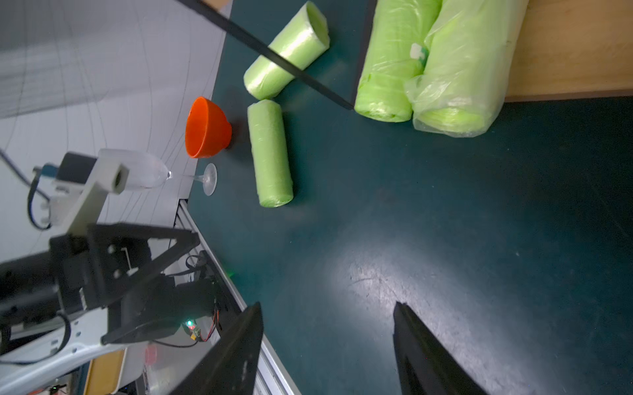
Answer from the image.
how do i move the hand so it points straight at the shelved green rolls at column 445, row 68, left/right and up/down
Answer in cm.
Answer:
right: 7.4 centimeters, then up: 9.2 centimeters
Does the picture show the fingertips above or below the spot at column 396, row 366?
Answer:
above
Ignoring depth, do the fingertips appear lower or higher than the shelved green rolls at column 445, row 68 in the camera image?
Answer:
lower
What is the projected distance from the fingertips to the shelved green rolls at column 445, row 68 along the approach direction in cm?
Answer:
9.9 centimeters
